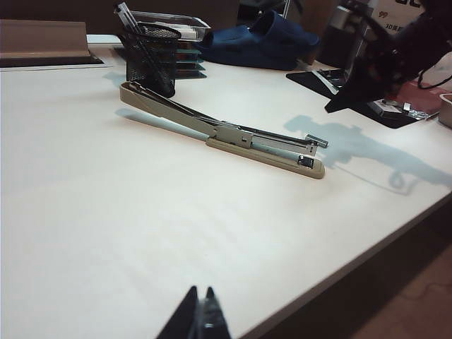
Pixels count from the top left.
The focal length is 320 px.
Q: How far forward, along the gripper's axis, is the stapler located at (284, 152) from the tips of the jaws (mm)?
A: It's 324 millimeters.
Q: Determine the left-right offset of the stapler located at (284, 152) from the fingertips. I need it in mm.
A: From here, 77 millimeters right.
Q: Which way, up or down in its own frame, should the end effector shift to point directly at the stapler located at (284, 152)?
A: Move down.
